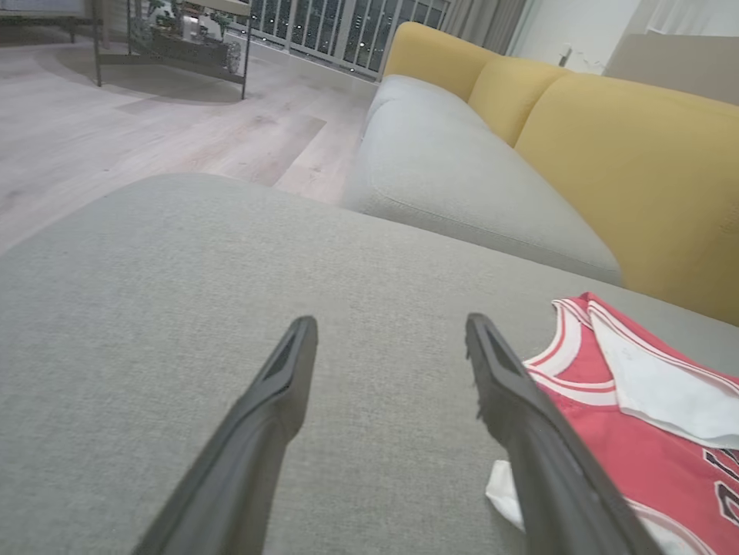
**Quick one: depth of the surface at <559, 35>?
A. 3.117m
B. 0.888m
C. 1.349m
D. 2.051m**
D.

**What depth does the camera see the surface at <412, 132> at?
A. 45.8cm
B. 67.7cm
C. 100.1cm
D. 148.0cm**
C.

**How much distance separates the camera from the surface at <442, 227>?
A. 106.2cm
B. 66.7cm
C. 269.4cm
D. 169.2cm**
B.

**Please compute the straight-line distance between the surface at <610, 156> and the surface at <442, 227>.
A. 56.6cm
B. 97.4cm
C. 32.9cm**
A.

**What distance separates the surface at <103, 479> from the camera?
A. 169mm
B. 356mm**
A.

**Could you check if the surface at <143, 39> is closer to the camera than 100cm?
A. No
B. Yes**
A.

